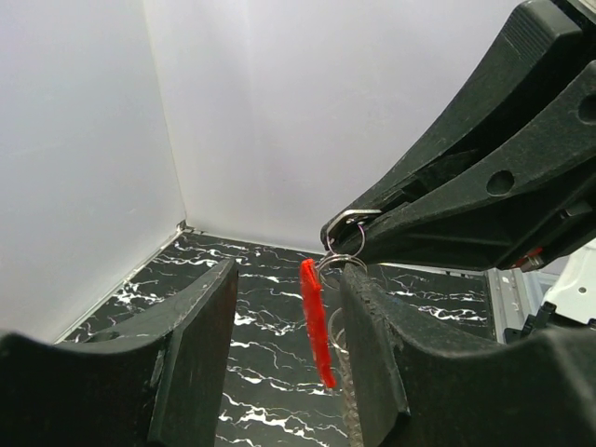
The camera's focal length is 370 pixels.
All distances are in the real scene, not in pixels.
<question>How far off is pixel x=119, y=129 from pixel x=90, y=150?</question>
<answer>Approximately 8.1 cm.</answer>
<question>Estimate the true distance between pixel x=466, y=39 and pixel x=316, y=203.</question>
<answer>Approximately 41.2 cm.</answer>
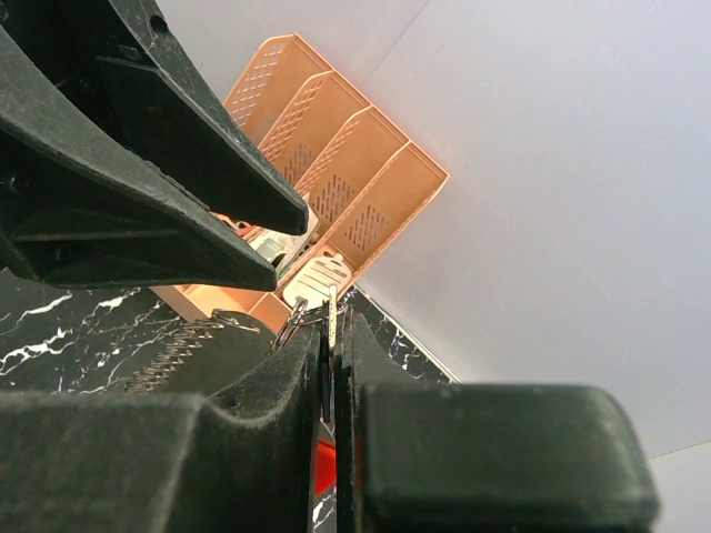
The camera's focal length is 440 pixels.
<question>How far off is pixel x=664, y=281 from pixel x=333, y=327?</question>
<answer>Approximately 66.7 cm.</answer>
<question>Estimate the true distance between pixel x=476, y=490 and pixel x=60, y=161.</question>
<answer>Approximately 12.3 cm.</answer>
